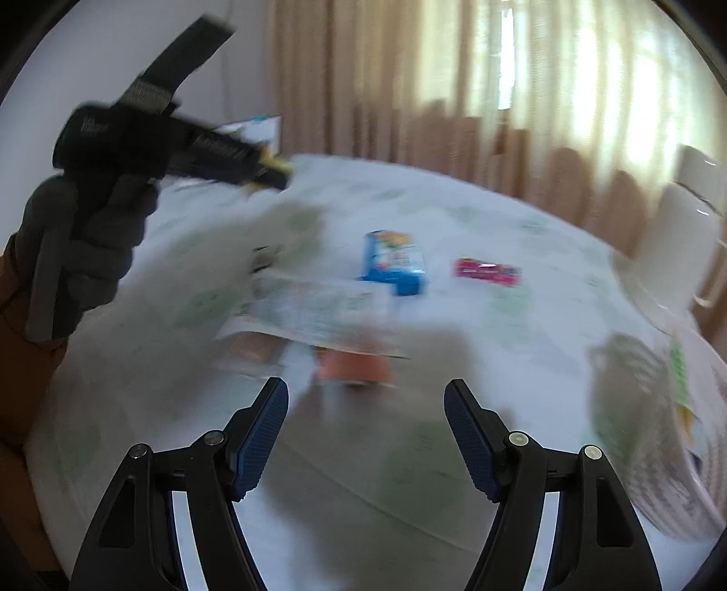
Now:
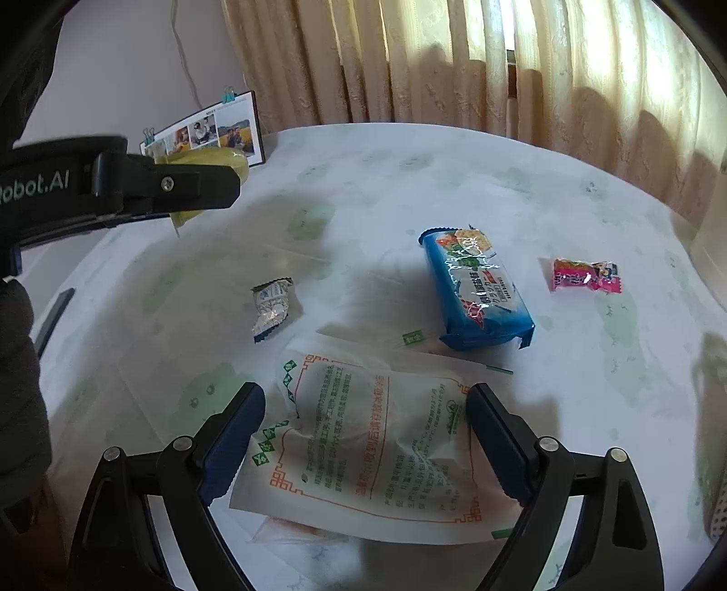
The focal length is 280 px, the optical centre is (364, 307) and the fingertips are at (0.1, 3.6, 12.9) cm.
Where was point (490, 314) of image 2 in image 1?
[390, 269]
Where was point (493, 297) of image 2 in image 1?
[398, 263]
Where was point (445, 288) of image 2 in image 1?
[369, 257]
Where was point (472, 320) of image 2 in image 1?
[378, 270]
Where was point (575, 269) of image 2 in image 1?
[477, 266]
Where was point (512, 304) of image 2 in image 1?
[409, 268]
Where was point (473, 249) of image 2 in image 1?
[398, 242]
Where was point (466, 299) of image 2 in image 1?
[379, 261]
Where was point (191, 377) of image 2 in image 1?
[199, 292]
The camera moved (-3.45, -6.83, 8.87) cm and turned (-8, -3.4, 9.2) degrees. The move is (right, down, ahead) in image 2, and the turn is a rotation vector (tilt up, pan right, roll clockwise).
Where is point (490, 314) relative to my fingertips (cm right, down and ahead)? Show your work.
Same point in image 1: (390, 269)
Lens distortion: too large to triangulate
Depth by eye ≈ 12.7 cm
Right of the camera ≈ 6.1 cm
Down from the camera ≈ 0.4 cm
Offset = (right, down, depth) - fingertips = (6.1, 0.4, 12.7) - (0.1, 3.6, 12.9) = (6.0, -3.2, -0.2) cm
Would closing now pinch that exact spot? no
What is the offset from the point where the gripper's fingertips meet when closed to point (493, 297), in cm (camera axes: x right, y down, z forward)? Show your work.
Same point in image 1: (398, 263)
Lens distortion: too large to triangulate
Depth by eye ≈ 13.5 cm
Right of the camera ≈ 6.7 cm
Down from the camera ≈ -0.5 cm
Offset = (right, down, depth) - fingertips = (6.7, -0.5, 13.5) - (0.1, 3.6, 12.9) = (6.6, -4.1, 0.6) cm
Would closing now pinch that exact spot? no
